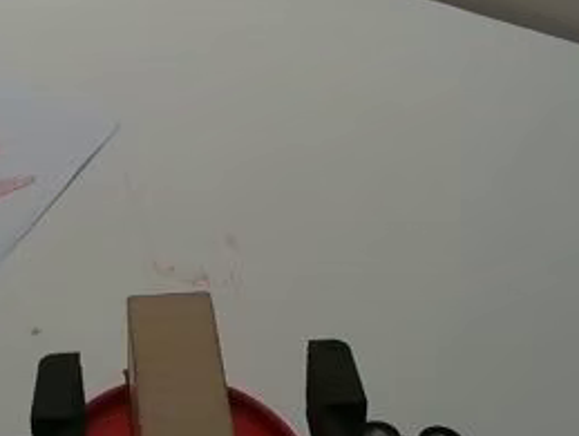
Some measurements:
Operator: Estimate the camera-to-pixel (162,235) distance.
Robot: About 0.263 metres
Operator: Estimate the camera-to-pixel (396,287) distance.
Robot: About 0.265 metres
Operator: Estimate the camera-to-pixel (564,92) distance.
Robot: About 0.346 metres
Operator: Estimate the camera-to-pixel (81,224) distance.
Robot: About 0.261 metres
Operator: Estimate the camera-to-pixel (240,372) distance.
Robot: About 0.236 metres
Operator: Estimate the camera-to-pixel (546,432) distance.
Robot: About 0.239 metres
